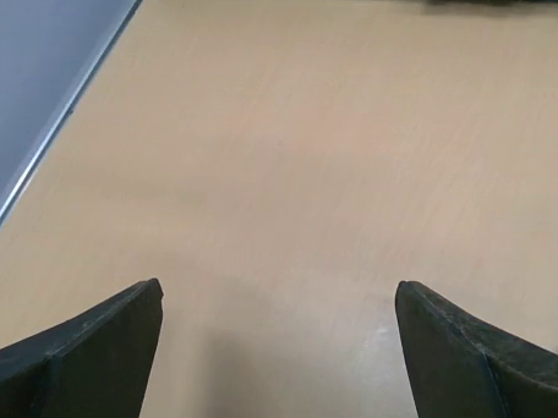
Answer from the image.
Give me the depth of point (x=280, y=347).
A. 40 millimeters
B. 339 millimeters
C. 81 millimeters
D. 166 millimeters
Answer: D.
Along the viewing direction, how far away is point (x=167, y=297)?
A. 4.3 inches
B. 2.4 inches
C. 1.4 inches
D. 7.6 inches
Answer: D.
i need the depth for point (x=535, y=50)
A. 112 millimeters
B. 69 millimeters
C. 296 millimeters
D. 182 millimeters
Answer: D.
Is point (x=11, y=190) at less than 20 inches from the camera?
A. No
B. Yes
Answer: B.
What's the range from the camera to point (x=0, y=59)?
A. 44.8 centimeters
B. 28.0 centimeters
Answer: B.
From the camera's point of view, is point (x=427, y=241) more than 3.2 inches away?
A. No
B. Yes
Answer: B.
